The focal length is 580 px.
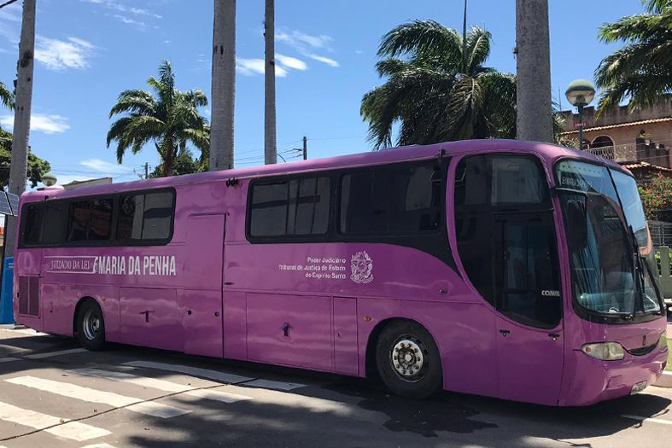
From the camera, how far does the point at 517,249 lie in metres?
6.23

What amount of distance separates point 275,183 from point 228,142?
14.8 ft

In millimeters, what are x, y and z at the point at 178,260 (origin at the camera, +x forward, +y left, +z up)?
(9688, 2638, -617)

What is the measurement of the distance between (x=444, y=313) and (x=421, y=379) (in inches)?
35.3

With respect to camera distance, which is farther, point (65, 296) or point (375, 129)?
point (375, 129)

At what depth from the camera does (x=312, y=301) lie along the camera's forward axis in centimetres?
796

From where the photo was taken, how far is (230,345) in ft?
29.4

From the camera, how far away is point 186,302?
9.59 metres

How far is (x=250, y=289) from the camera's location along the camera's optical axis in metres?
8.70

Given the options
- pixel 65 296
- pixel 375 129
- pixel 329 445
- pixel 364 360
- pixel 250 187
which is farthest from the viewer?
pixel 375 129

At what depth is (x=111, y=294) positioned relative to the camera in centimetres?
1091

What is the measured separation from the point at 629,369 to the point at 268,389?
4370 mm

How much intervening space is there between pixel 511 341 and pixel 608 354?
945mm

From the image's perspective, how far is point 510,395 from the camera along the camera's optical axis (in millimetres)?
6176

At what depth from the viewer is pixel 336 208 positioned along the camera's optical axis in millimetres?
7828

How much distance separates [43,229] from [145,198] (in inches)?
136

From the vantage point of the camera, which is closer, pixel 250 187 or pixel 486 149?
pixel 486 149

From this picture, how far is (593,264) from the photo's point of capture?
598 centimetres

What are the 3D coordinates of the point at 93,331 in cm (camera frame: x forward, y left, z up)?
(1148, 483, -214)

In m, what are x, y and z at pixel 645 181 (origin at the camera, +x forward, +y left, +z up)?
(30.42, -16.35, 2.25)

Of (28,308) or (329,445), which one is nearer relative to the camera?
(329,445)

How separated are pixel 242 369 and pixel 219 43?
7.34 m

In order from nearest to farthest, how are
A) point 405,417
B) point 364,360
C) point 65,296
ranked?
point 405,417 < point 364,360 < point 65,296
